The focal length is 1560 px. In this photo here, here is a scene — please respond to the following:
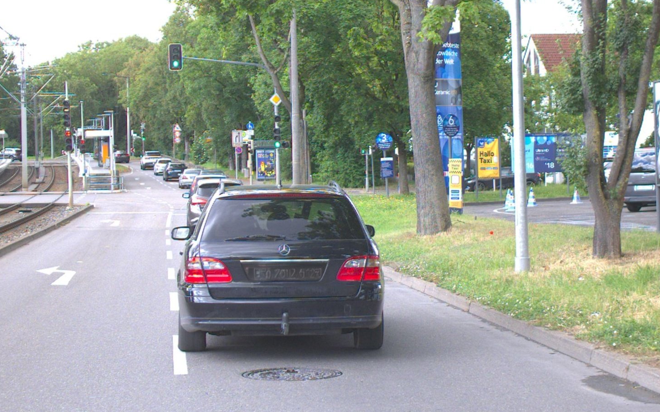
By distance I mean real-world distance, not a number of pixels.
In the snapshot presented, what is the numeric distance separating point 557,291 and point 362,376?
18.1 ft

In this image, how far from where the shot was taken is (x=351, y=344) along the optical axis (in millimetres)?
12637

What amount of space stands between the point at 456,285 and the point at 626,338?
23.0ft

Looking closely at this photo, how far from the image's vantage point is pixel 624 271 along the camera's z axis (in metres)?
18.7

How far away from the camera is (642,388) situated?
11.3 metres

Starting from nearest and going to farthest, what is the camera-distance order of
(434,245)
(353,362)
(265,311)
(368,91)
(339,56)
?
(265,311) → (353,362) → (434,245) → (339,56) → (368,91)

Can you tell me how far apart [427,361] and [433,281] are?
8.34 m

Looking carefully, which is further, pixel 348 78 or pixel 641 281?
pixel 348 78

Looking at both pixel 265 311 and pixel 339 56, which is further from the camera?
pixel 339 56

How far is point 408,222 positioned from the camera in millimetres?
36037

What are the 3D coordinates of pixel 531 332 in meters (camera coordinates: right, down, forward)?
(1.94, 1.21, 15.05)

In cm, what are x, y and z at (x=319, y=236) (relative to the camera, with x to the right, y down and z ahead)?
(-8, 24, 1242)

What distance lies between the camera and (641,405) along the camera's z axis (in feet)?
35.0

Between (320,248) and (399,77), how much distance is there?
49614 mm

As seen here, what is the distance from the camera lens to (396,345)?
13.3 meters

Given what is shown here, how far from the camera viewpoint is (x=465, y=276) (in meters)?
20.6

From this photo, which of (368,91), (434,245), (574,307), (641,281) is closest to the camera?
(574,307)

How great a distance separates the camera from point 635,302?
1543 centimetres

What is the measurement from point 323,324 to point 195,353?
4.44ft

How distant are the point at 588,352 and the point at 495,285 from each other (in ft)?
18.2

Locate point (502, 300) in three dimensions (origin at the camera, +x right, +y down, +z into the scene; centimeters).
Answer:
(190, 103, 1720)

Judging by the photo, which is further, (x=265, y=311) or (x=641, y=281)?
(x=641, y=281)

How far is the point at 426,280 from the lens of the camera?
2185 cm
